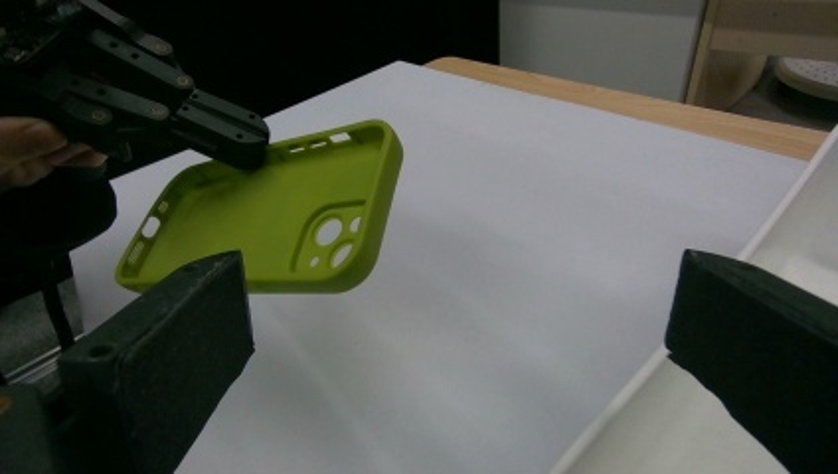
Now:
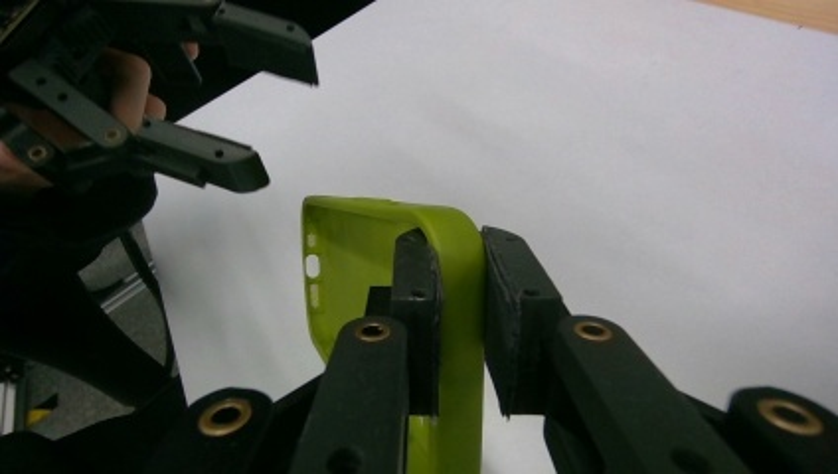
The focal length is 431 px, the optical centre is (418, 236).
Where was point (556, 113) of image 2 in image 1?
[470, 170]
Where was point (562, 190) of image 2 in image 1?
[475, 221]
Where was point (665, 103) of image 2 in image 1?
[552, 164]
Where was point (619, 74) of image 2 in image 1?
[518, 145]
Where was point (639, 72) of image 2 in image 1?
[533, 144]
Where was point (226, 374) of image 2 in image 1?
hidden
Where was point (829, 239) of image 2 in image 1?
[669, 246]
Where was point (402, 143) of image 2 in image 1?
hidden
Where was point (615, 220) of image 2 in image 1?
[517, 240]
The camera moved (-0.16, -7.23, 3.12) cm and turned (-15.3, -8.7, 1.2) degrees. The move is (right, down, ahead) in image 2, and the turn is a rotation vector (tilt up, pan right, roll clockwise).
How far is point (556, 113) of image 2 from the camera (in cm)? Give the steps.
Same point in image 1: (470, 170)
Lens distortion: small
With the camera's turn undone = (470, 170) rotated by (15.3, 8.7, -1.2) degrees = (543, 37)
Disparity in y = 37 - 113 = -76 px
Pixels from centre = 37 - 236 = -199 px
Depth = (focal length * move down - pixels from centre * move ahead) / disparity = (431 * (-7.23) - (-199) * 3.12) / (-76) = (-3116.13 - (-620.88)) / (-76) = -2495.25 / (-76) = 32.8 cm
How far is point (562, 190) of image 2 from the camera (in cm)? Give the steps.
Same point in image 1: (475, 221)
Lens distortion: small
With the camera's turn undone = (475, 221) rotated by (15.3, 8.7, -1.2) degrees = (547, 97)
Disparity in y = 97 - 190 = -93 px
Pixels from centre = 97 - 236 = -139 px
Depth = (focal length * move down - pixels from centre * move ahead) / disparity = (431 * (-7.23) - (-139) * 3.12) / (-93) = (-3116.13 - (-433.68)) / (-93) = -2682.45 / (-93) = 28.8 cm
